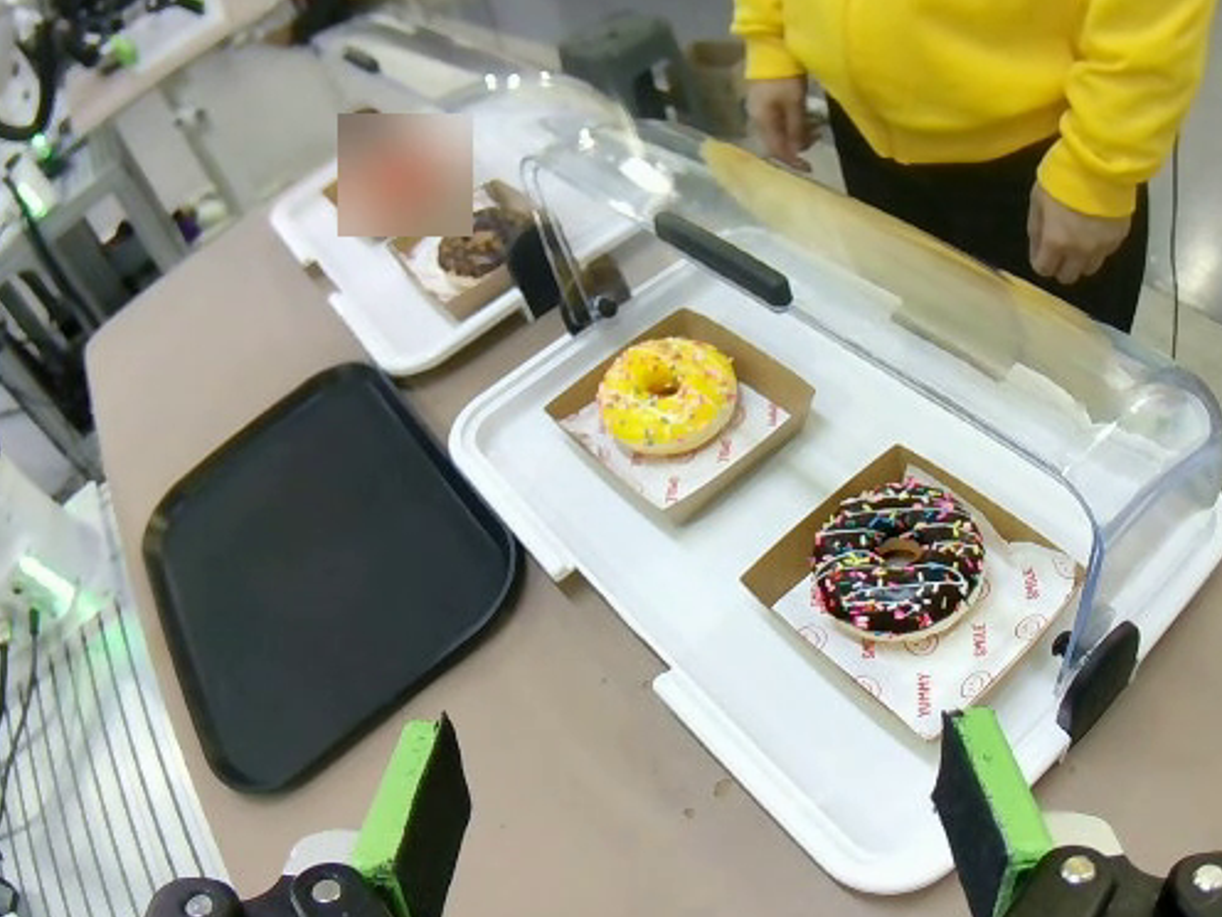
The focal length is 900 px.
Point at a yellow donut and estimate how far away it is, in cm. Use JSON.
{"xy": [666, 398], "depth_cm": 56.7}
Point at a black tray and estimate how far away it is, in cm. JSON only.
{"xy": [326, 563], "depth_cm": 59.5}
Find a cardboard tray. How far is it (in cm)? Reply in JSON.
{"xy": [760, 370], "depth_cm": 59.6}
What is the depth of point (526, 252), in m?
0.63
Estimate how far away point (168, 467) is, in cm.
70.3
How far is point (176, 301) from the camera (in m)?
0.88
